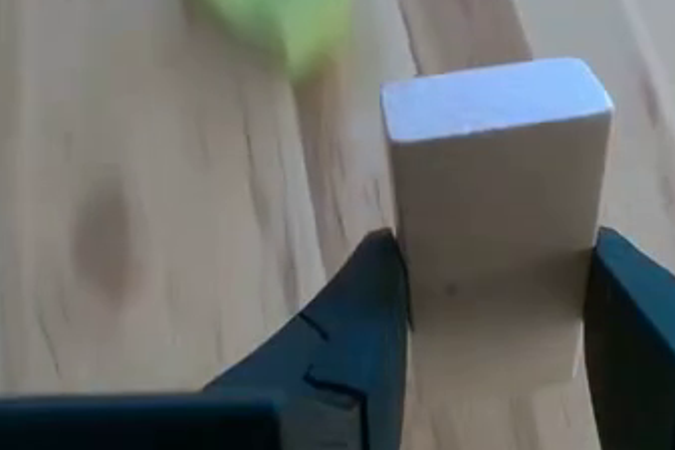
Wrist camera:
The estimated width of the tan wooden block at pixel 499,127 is 2.8cm.
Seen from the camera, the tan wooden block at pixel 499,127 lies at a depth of 8.1cm.
